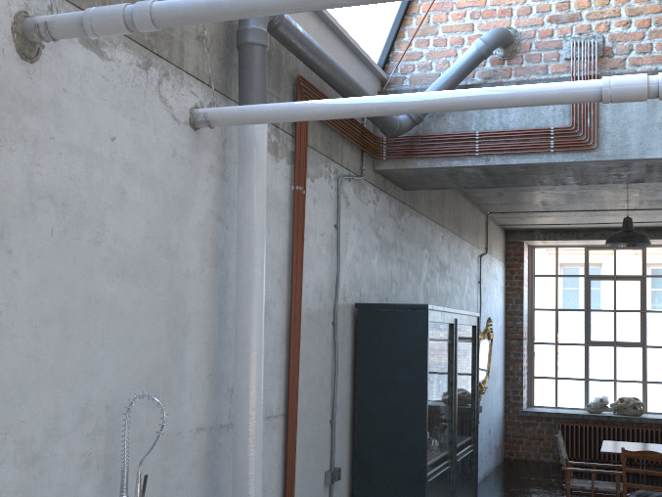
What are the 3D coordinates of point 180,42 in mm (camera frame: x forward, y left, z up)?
(4114, 717, 980)

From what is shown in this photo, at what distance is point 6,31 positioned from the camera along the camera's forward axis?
9.64 ft

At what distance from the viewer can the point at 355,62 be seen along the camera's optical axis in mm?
6705

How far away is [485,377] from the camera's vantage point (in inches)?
495

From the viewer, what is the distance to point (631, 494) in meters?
8.85

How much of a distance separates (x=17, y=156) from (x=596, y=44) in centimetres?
504

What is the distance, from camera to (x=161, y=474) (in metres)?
3.91

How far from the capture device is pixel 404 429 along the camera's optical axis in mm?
6419

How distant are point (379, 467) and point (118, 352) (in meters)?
3.35

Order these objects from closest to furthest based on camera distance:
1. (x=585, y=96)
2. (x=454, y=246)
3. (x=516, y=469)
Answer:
1. (x=585, y=96)
2. (x=454, y=246)
3. (x=516, y=469)

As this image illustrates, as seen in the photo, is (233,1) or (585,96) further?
(585,96)

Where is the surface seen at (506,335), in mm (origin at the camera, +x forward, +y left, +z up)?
(14990, -2996, -1486)

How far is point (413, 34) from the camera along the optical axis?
7.36 meters

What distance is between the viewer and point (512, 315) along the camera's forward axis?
1499cm

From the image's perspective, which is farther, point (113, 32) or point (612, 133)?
point (612, 133)

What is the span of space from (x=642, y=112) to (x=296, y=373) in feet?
11.0

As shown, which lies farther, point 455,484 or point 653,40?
point 455,484

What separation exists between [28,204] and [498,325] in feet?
38.9

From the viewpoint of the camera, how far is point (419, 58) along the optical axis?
733 centimetres

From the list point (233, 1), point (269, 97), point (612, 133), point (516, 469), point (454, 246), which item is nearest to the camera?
point (233, 1)

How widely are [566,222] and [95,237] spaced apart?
11517mm

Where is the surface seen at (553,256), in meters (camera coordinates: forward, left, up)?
(15.63, -3.97, -0.15)

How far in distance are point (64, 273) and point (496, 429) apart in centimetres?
1163
